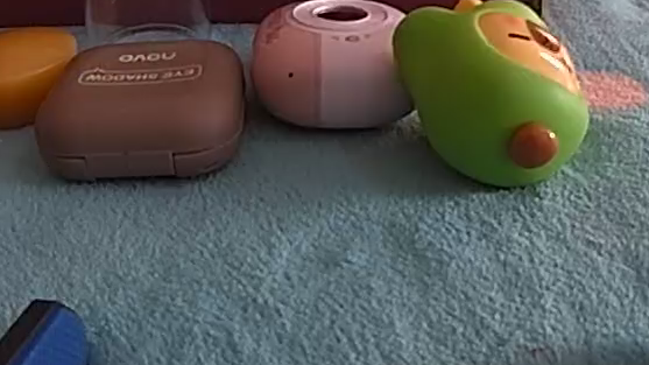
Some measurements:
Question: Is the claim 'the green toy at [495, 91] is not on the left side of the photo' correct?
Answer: Yes.

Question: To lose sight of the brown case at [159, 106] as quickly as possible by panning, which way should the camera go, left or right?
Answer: Right.

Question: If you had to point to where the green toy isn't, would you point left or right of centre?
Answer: Left.

